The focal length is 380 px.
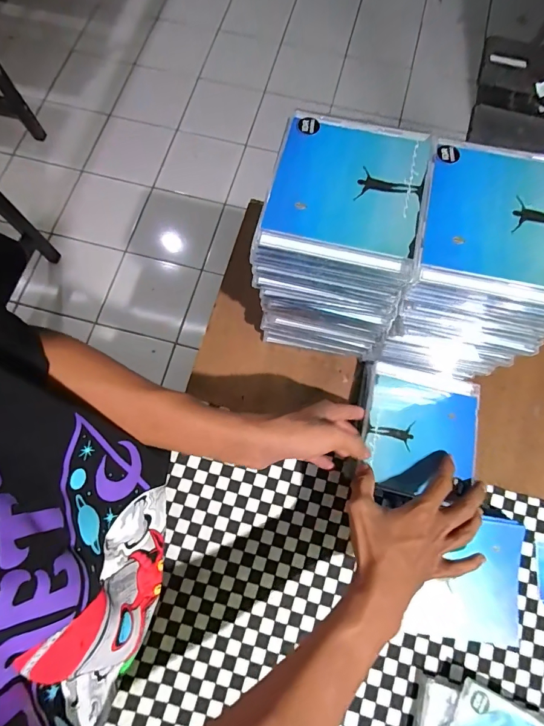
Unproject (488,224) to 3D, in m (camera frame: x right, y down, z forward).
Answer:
(0.174, -0.111, 0.307)

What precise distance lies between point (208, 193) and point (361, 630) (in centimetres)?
190.3

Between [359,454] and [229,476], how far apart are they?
16.5 cm

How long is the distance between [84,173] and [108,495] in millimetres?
1718

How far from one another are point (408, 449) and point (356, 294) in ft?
0.667

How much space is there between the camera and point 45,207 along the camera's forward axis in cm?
159.4

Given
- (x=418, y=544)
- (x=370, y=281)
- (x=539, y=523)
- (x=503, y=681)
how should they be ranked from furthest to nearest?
(x=539, y=523) → (x=503, y=681) → (x=418, y=544) → (x=370, y=281)

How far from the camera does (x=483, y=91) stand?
68.0 centimetres

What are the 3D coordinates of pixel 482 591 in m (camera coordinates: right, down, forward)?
(0.225, 0.243, 0.409)

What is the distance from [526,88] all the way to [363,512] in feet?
2.662

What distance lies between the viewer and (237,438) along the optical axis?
0.323 metres

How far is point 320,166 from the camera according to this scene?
32.2cm

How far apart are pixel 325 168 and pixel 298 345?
217 mm

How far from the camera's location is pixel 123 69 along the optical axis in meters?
1.790

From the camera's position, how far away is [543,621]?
417 mm

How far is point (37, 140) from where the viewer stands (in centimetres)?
169.9

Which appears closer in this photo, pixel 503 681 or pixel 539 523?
pixel 503 681

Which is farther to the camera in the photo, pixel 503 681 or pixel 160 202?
pixel 160 202

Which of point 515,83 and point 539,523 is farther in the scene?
point 515,83

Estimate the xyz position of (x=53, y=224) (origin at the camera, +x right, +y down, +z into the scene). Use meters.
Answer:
(-0.919, -0.584, 1.612)

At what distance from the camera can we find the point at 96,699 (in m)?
0.272

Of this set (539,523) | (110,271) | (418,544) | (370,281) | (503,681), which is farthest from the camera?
(110,271)

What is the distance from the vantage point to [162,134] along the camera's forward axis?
5.753ft
